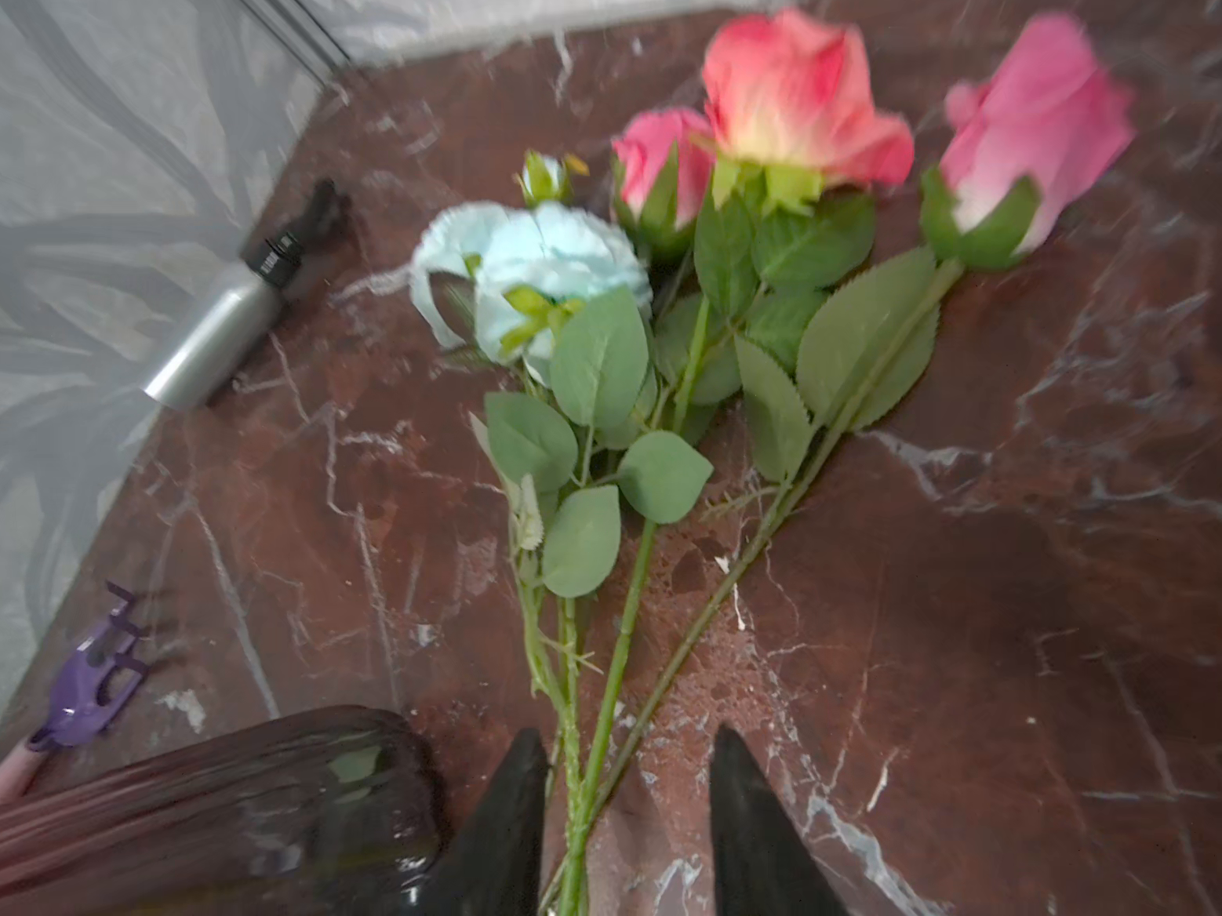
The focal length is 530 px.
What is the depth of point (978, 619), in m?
0.170
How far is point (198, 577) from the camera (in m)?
0.358
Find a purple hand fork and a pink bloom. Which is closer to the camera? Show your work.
Purple hand fork: pixel (82, 711), depth ≈ 36.0 cm
Pink bloom: pixel (1039, 123), depth ≈ 16.1 cm
Compare the depths: 16.1 < 36.0
Closer to the camera: pink bloom
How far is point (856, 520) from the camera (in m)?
0.194
